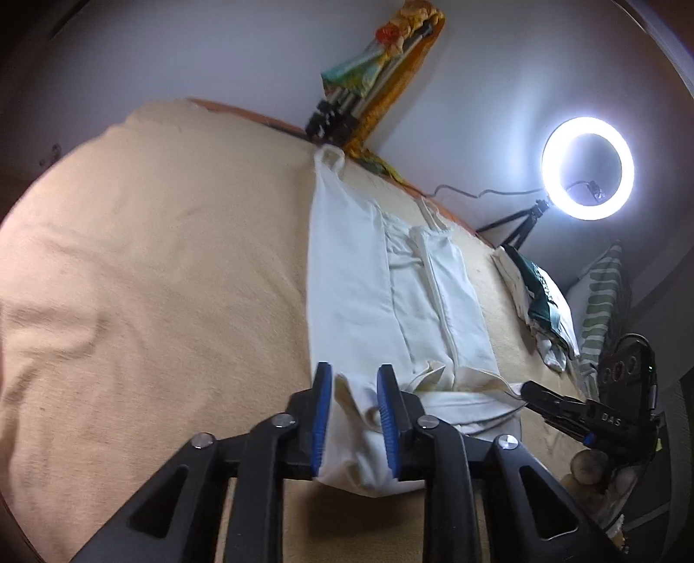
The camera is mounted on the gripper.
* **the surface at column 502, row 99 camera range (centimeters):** 36
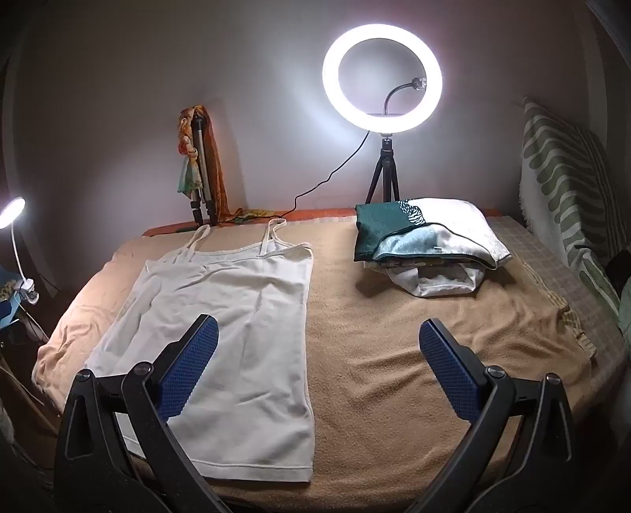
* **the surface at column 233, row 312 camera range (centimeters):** 34
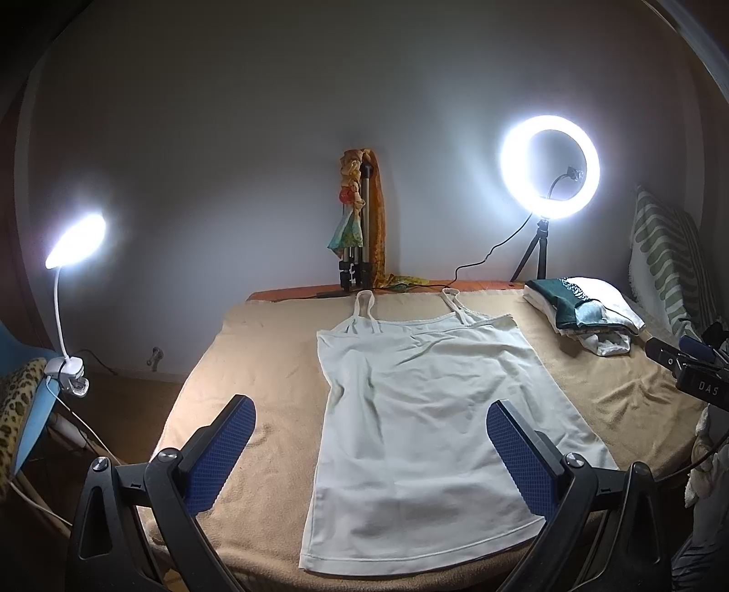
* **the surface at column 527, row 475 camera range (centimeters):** 7
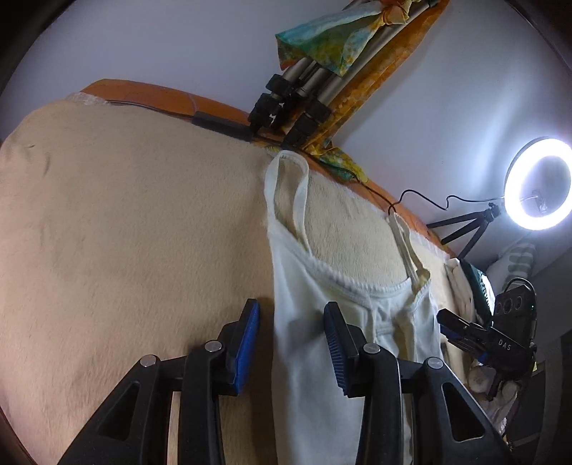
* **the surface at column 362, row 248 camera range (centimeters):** 22
